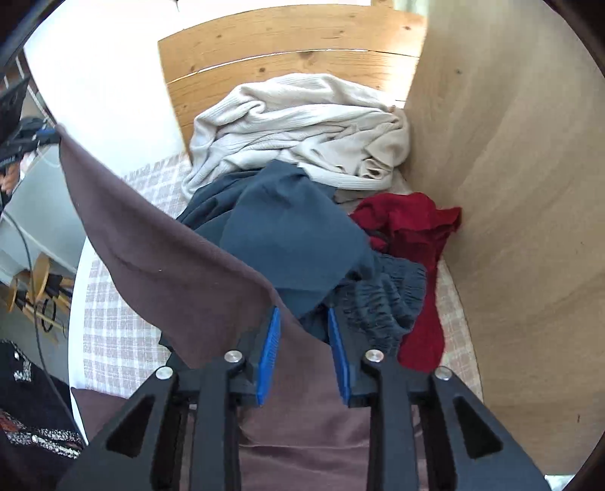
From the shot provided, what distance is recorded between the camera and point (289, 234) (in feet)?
0.604

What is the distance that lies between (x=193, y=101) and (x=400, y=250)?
0.366m

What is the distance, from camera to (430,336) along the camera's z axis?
0.195 metres

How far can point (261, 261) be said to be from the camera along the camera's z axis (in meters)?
0.181

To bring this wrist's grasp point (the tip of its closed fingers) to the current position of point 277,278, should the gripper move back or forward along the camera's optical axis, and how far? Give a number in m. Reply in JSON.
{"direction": "forward", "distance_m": 0.050}

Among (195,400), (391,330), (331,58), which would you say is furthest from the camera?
(331,58)

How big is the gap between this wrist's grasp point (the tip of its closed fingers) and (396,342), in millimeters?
103

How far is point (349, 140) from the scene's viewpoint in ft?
0.961

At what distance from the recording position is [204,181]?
31.3 centimetres

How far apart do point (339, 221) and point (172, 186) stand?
1.073 feet

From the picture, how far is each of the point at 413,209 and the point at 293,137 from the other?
0.187 metres

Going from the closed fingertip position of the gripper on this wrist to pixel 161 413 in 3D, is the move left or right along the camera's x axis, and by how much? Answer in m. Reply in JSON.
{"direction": "left", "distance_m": 0.042}

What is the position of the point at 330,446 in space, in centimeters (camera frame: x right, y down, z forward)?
(2.4, 16.2, 13.8)

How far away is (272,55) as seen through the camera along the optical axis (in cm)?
23.3

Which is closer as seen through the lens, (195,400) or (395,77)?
(195,400)

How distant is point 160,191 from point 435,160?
1.433ft

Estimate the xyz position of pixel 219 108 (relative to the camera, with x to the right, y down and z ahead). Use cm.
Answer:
(-11.1, -19.2, 25.4)

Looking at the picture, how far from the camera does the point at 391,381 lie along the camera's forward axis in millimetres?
60

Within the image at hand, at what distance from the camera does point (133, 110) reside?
0.300 metres

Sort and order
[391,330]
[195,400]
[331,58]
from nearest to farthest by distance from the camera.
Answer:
[195,400]
[391,330]
[331,58]

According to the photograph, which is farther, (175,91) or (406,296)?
(175,91)

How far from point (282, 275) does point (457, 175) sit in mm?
217

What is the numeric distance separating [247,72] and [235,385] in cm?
36.2

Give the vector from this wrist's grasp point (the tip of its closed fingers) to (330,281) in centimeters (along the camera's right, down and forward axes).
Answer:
(2.1, -1.4, 4.5)

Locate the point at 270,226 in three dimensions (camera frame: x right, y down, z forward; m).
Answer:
(-0.025, -0.020, 0.188)

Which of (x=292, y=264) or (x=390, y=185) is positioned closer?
(x=292, y=264)

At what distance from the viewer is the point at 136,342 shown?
228mm
